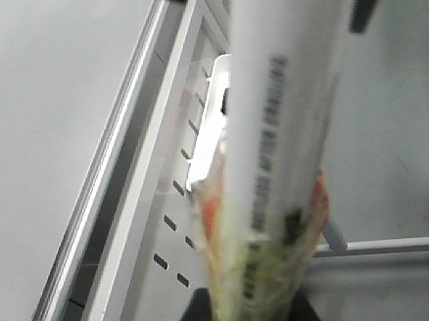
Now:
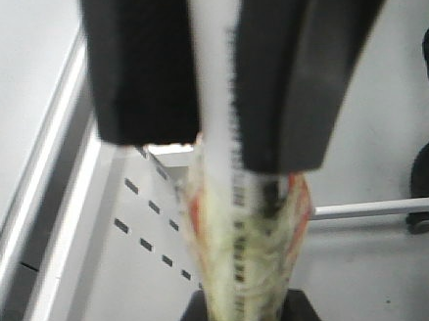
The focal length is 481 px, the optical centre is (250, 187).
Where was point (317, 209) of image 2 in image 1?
[349, 245]
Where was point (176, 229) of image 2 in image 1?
hidden
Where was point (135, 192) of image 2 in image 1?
[173, 228]
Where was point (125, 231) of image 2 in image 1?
[164, 267]
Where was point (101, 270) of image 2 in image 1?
[142, 305]
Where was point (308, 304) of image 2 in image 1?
on the gripper
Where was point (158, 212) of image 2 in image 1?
[194, 249]
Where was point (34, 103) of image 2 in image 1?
[86, 148]
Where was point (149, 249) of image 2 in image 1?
[185, 284]
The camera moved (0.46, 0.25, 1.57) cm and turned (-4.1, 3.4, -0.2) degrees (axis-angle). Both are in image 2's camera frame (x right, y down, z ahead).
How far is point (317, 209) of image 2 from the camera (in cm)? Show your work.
In image 1: (349, 245)
Lens distortion: small
With the camera's turn undone = (349, 245) rotated by (4.1, -3.4, 0.2) degrees = (319, 210)
Disparity in x = 319 − 317 = 2 px, too small to triangulate
Estimated depth ≈ 107.6 cm
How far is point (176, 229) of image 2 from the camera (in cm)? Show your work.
In image 1: hidden, so can't triangulate
Estimated depth ≈ 50.9 cm
